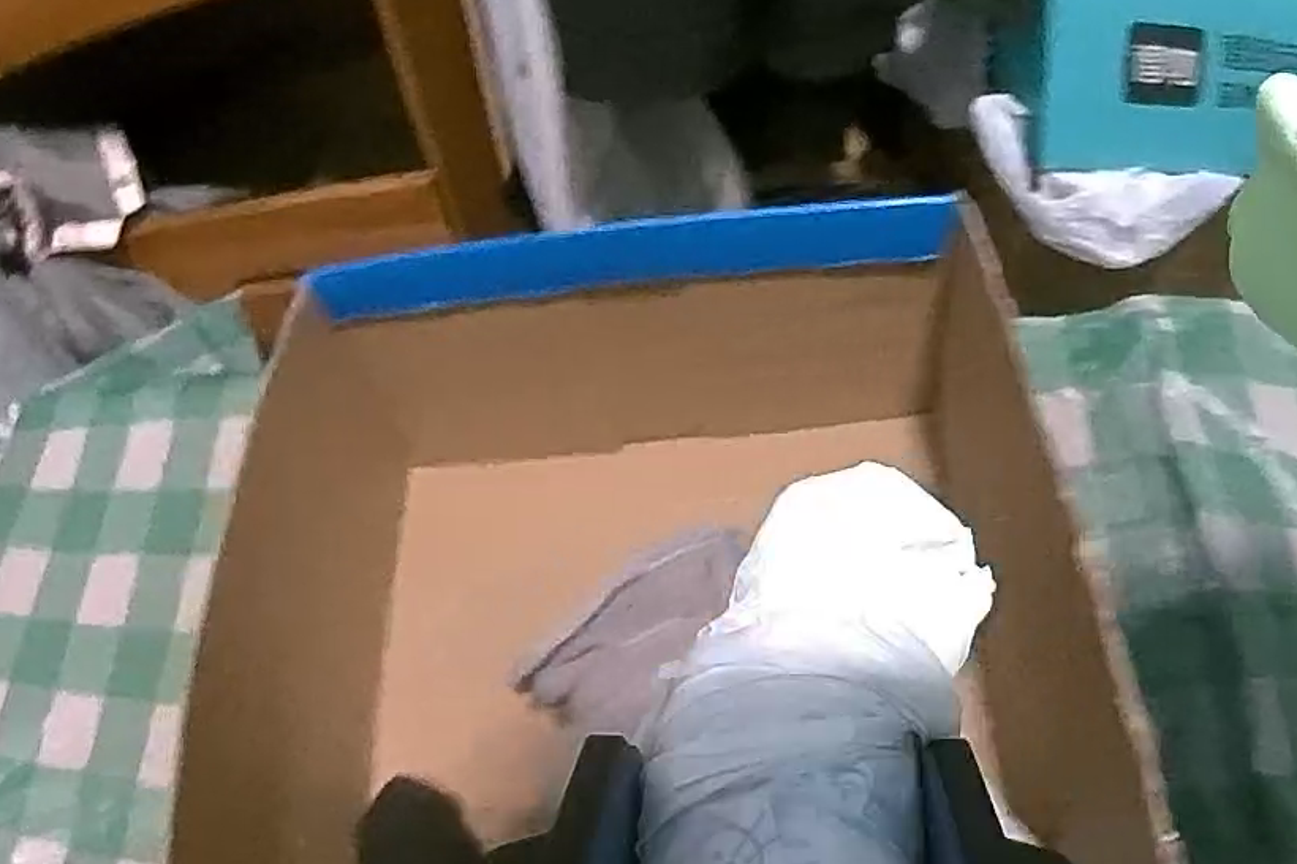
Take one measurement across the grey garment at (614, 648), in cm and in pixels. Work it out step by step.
Real span ≈ 6.9 cm
Edges: (563, 719), (700, 531)
Apparent span = √((700 − 563)² + (719 − 531)²) = 233 px
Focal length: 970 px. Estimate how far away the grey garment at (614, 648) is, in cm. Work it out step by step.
Depth = focal length × real span / apparent span = 970 × 6.9 / 233 = 28.7 cm
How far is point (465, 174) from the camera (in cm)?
76.5
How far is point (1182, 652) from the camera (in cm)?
31.0
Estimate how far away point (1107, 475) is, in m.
0.360
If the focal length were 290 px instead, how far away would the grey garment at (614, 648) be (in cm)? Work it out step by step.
Depth = focal length × real span / apparent span = 290 × 6.9 / 233 = 8.6 cm
